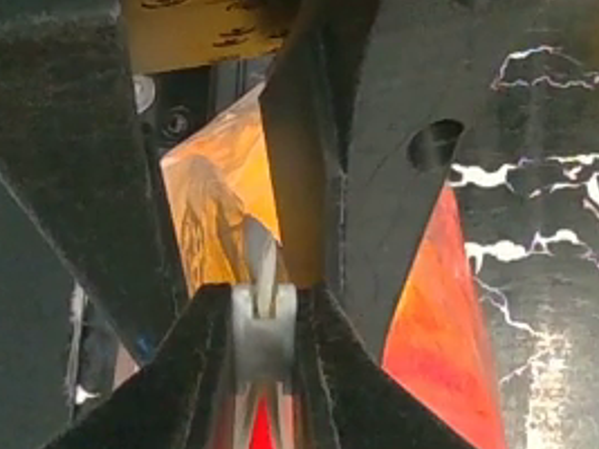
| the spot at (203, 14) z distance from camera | 0.144 m. |
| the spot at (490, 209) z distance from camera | 0.430 m. |
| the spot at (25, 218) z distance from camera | 0.440 m. |
